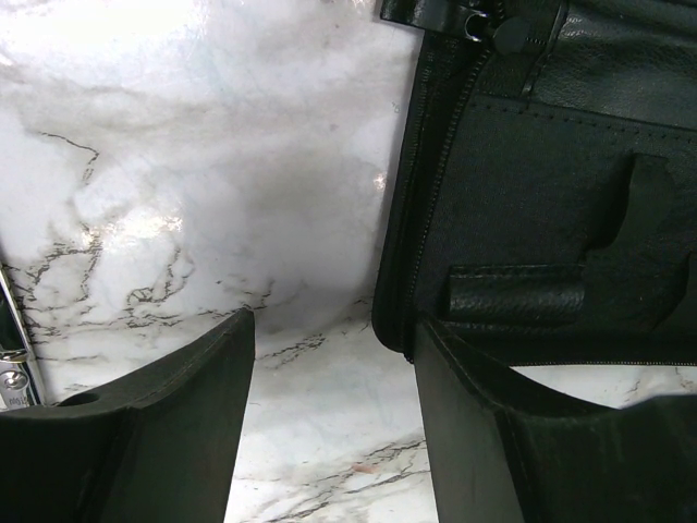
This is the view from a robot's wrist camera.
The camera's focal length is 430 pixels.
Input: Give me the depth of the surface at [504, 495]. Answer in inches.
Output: I'd say 2.5 in.
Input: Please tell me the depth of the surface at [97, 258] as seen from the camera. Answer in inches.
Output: 5.3 in or so.
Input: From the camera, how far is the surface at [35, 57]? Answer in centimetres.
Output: 10.7 cm.
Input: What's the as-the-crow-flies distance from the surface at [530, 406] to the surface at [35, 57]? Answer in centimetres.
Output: Around 13.8 cm, point to point.
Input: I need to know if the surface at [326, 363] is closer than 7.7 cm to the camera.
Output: no
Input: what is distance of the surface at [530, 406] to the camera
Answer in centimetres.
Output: The depth is 6.7 cm.
